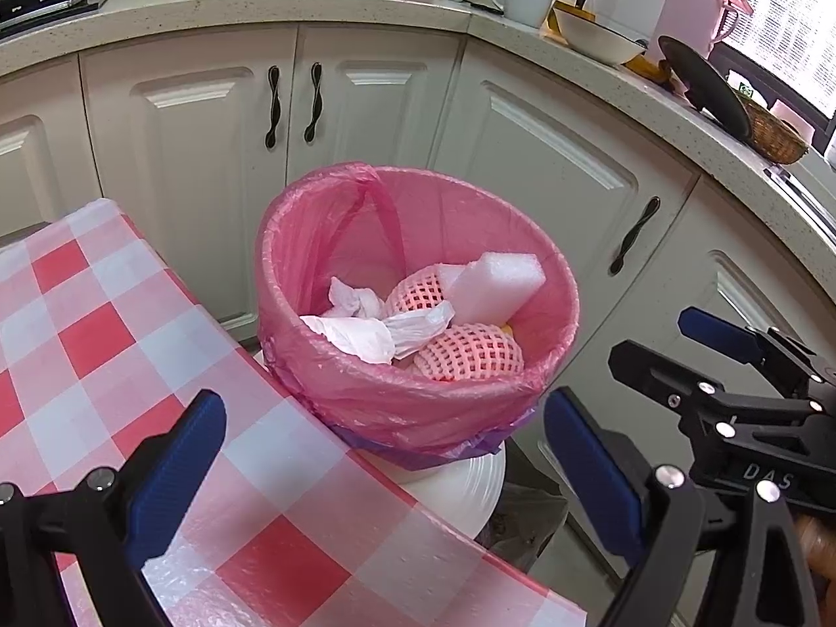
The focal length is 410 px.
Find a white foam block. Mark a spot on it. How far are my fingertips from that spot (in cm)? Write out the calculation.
Where the fingertips would meet: pixel (384, 388), depth: about 13.1 cm
White foam block: pixel (496, 275), depth: about 29.0 cm
Forward = object depth - fingertip depth = 29.0 - 13.1 = 15.9 cm
Right of the fingertips: about 8.1 cm
Down from the fingertips: about -4.0 cm
Straight-line distance = sqrt(forward^2 + right^2 + down^2) = sqrt(15.9^2 + 8.1^2 + (-4.0)^2) = 18.3 cm
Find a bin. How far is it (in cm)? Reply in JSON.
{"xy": [420, 396], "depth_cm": 20.5}
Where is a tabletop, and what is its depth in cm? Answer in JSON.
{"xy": [59, 376], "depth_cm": 22.6}
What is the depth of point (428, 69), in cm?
61.9
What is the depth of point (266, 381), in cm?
27.0
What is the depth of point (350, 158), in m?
0.68
